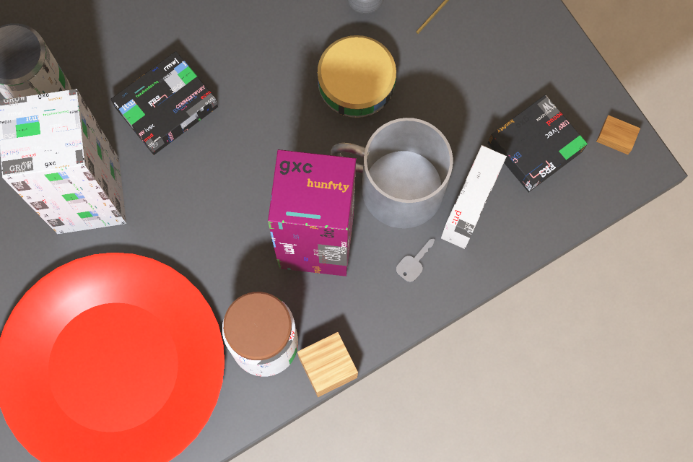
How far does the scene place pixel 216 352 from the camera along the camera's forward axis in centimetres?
116.2

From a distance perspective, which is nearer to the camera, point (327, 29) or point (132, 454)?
point (132, 454)

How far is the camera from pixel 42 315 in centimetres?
117.8

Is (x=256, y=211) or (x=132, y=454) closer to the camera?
(x=132, y=454)

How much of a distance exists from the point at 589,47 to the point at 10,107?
630 millimetres

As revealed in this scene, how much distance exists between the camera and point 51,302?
3.873 feet

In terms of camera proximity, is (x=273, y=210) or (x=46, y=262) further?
(x=46, y=262)

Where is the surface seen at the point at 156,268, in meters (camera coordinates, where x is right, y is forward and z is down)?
(-0.198, 1.183, 0.039)

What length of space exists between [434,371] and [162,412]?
2.902 feet

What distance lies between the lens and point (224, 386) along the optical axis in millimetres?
1173

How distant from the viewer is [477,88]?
1256 mm

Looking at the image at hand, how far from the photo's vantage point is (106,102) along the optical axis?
125.0cm

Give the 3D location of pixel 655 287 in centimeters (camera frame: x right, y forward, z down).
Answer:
(54.6, 201.4, 10.0)

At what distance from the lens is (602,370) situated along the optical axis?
77.84 inches

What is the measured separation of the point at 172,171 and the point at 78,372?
23.5 cm

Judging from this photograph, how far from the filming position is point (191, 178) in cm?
122.9

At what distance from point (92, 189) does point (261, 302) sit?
0.195 metres
